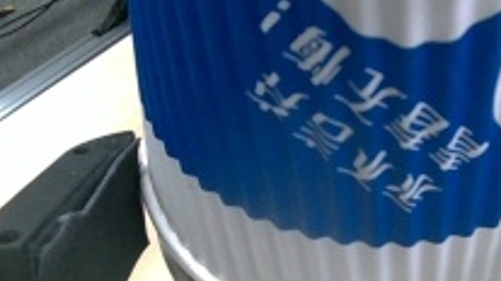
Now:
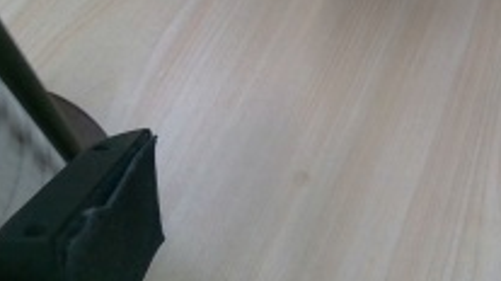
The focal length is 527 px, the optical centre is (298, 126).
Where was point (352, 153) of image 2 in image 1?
out of view
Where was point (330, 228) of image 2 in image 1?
out of view
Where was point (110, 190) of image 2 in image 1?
on the gripper
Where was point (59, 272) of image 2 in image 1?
on the gripper
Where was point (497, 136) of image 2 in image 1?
out of view
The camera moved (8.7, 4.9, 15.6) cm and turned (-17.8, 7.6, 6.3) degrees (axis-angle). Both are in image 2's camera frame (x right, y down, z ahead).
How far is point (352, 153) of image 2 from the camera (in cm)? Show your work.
Match in image 1: out of view, so can't triangulate
Depth ≈ 21.1 cm
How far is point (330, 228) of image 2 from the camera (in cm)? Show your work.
Match in image 1: out of view, so can't triangulate
Depth ≈ 19.7 cm
